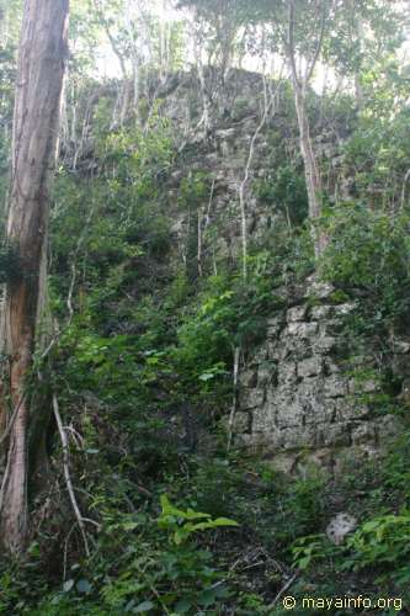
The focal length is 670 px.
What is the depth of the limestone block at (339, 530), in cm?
576.2
